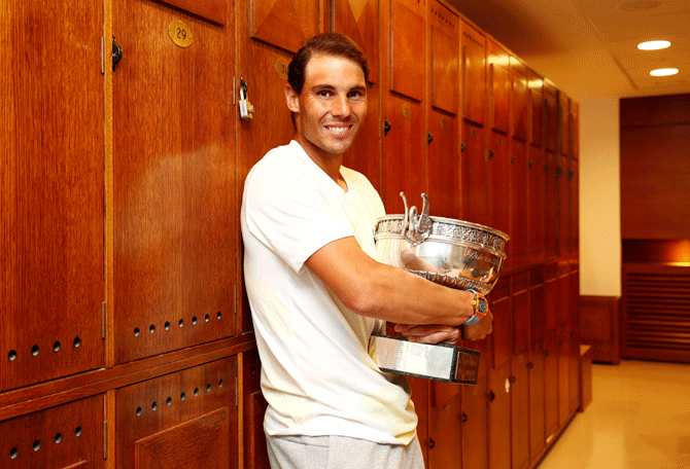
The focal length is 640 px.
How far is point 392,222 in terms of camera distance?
144 cm

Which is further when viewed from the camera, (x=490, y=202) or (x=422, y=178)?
(x=490, y=202)

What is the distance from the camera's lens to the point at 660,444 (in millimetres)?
4328

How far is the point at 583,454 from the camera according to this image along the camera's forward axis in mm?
4191

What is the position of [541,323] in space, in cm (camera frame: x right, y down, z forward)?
(124, 56, 405)

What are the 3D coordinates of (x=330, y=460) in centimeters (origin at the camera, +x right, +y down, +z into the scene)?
(-3, 50, 142)

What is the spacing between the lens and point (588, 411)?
5.16 m

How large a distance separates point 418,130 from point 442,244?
1194mm

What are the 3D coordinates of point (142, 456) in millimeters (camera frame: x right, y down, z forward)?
(-419, 460, 1332)

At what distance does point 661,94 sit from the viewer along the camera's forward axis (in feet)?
22.6

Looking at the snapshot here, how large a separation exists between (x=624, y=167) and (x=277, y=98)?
6.34m

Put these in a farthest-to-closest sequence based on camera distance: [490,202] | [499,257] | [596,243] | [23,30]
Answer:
[596,243] > [490,202] > [499,257] > [23,30]

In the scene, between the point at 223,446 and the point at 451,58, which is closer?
the point at 223,446

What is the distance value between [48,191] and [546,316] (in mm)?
3581

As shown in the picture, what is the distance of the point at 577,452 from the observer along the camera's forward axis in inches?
167

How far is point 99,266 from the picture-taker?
1228 mm

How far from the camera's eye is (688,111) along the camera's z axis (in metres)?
6.81

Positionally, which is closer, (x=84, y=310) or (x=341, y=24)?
(x=84, y=310)

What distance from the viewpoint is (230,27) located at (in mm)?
1547

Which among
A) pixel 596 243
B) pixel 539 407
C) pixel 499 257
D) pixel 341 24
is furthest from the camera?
pixel 596 243

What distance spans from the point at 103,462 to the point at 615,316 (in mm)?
6455

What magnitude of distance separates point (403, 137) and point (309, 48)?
2.88 ft

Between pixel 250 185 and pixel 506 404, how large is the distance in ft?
8.19
